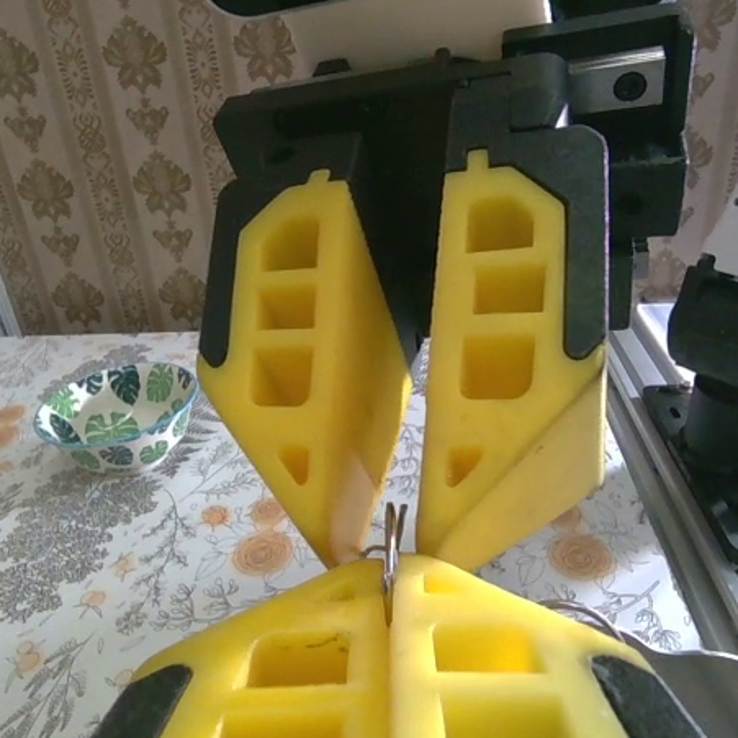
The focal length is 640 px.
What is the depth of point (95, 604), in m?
0.386
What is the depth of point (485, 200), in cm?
10.3
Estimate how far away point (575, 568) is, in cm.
38.8
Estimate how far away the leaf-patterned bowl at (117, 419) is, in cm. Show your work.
Actual size ≈ 11.8 cm
Edges: (35, 418), (189, 418)
Size in pixels = 189 − 35 = 154 px
Depth = focal length × actual size ÷ size in pixels = 640 × 11.8 ÷ 154 = 49.0 cm
